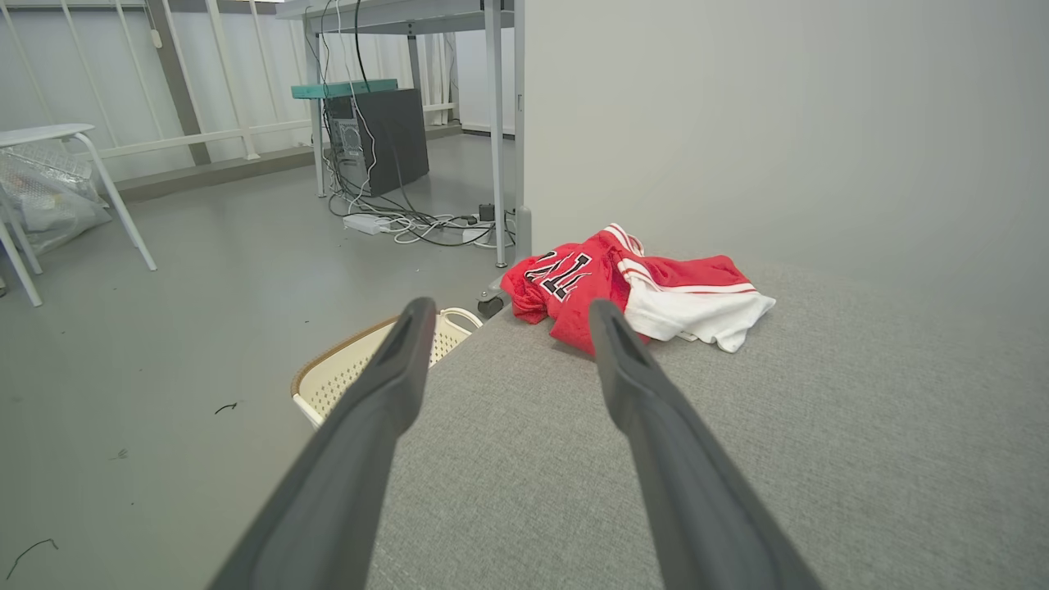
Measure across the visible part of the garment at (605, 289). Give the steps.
Physical size: about 21.6 cm
Endpoints: (517, 264), (746, 331)
Apparent size = sqrt((746 - 517)^2 + (331 - 264)^2) = 239 px
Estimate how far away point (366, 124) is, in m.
1.758
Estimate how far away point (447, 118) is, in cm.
353.9
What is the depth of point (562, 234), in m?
1.007
